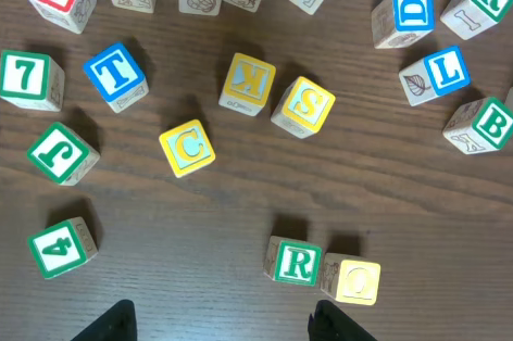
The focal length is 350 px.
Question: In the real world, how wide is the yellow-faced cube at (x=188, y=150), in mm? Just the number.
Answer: 29

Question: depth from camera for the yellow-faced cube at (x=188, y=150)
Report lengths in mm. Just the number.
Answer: 234

